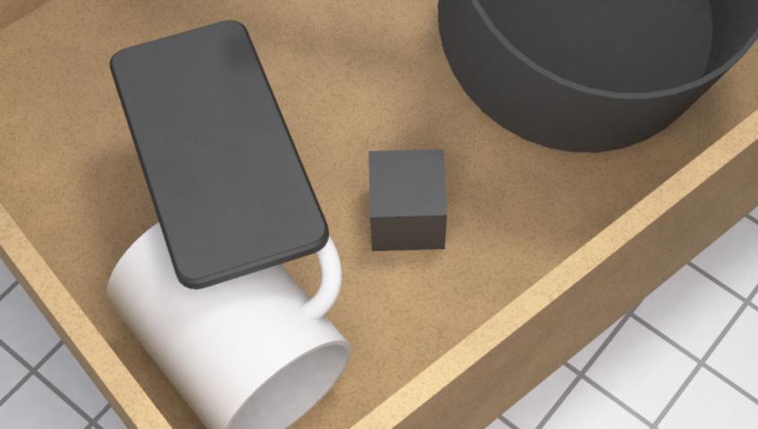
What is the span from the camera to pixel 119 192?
727 mm

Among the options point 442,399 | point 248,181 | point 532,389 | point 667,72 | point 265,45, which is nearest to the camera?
point 442,399

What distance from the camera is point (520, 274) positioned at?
2.286 feet

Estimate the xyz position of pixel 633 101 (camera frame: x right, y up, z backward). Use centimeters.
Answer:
(12.6, 5.6, -61.8)

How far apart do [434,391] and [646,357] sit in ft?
0.590

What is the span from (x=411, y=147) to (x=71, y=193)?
0.662 feet

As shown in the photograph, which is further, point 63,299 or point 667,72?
point 667,72

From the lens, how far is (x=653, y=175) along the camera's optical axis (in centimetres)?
72.5

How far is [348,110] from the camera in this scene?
750 mm

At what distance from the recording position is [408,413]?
0.538 metres

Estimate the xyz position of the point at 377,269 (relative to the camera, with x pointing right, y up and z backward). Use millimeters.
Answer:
(-1, -31, -700)

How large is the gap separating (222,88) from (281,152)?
53mm

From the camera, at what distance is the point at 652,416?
660 mm

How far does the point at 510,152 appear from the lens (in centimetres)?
73.4

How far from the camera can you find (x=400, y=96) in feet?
2.476

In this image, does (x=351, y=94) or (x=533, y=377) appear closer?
(x=533, y=377)

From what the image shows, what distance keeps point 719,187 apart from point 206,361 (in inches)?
10.50
